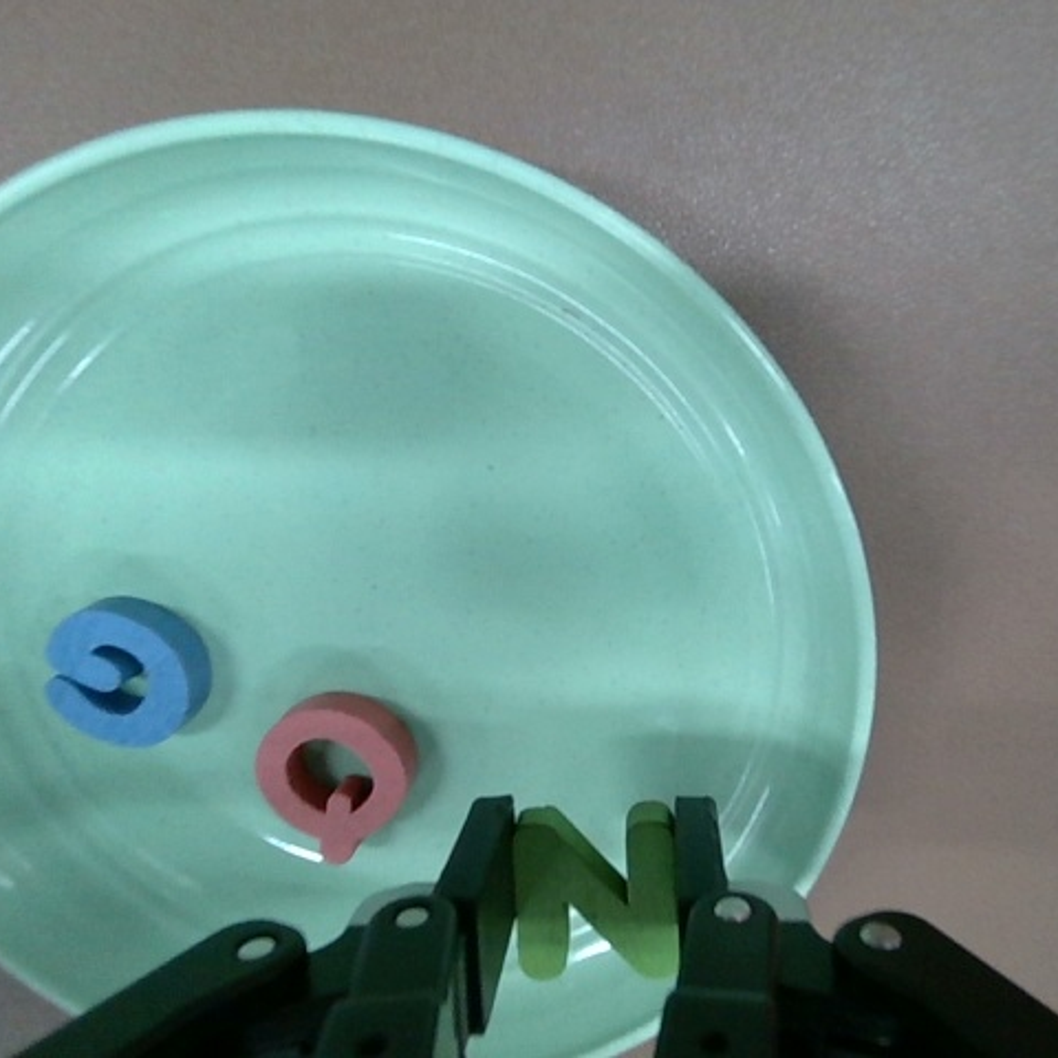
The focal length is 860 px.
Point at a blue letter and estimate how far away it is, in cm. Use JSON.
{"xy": [133, 673], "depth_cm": 17.7}
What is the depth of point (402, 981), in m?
0.099
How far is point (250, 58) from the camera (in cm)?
14.8
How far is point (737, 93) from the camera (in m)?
0.149
